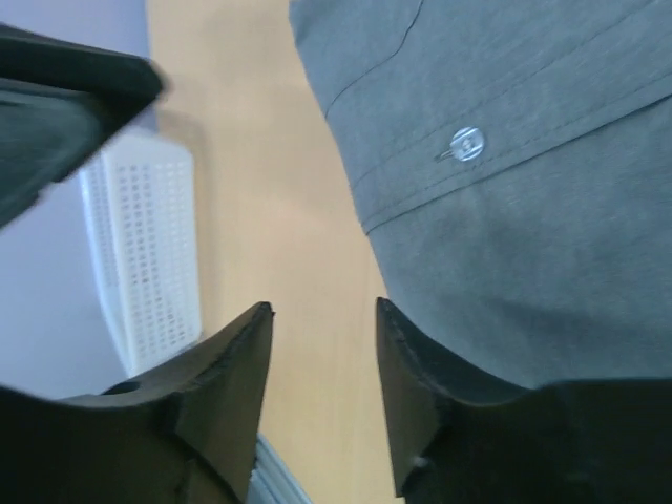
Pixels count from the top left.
> Work out whether the point at (421,485) or the point at (507,32) is the more distant one.
The point at (507,32)
> Tell me the distance between the camera and the shirt at (504,158). (Unit: mm)
Approx. 146mm
> Looking at this photo, what's the depth of the point at (300,126) in mm?
Approx. 313mm
> Pick the nearer of the point at (398,418) and the point at (100,256).
The point at (398,418)
> Please give distance of the shirt at (504,158) from the point at (507,32). (Unit: mm)
Approx. 42mm
> How much further from the camera does the point at (263,248) appear to be than the point at (584,168) in mm?
Approx. 273mm
